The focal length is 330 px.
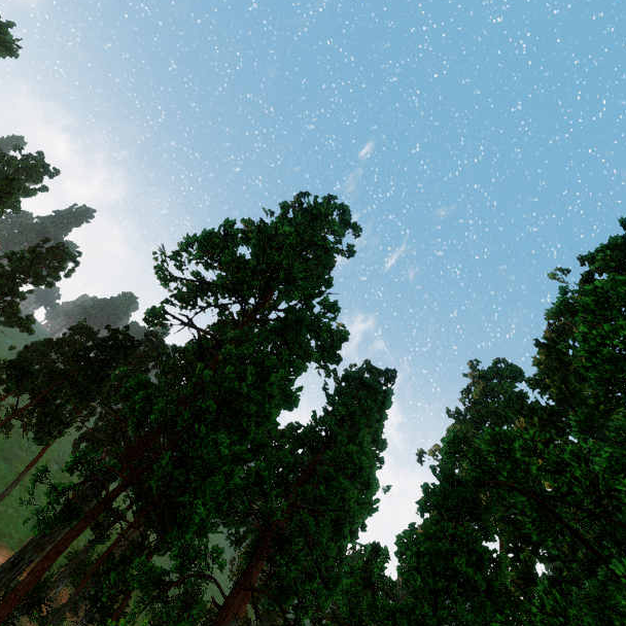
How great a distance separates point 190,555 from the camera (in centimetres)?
1654

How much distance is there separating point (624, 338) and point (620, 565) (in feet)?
25.7

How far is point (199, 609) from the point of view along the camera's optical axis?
1518 cm

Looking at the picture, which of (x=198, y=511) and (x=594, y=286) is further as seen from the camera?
(x=198, y=511)

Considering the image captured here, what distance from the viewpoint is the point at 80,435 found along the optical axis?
150 feet

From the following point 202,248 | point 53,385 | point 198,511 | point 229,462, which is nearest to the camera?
point 198,511

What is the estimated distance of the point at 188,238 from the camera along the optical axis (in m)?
29.4

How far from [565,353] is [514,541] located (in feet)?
102

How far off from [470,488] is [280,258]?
2034 centimetres

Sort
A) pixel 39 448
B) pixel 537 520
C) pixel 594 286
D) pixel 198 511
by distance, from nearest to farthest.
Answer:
pixel 594 286
pixel 537 520
pixel 198 511
pixel 39 448

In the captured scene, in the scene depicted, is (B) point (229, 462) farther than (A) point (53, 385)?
No

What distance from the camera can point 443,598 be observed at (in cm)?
1434

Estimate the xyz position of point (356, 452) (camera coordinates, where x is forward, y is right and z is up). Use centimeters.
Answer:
(2191, 284, -914)

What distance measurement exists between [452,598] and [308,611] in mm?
9471

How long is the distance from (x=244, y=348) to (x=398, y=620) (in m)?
15.4

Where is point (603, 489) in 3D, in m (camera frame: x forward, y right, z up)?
(12.94, 11.15, -6.75)

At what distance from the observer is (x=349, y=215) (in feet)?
151

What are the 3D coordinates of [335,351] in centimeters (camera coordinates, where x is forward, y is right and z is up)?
(3414, 223, -392)

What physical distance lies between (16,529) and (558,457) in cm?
6364

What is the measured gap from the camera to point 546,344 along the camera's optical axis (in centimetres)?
5467

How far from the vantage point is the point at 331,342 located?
32175 mm

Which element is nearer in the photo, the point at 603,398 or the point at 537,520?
the point at 603,398

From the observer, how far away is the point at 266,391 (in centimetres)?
2102
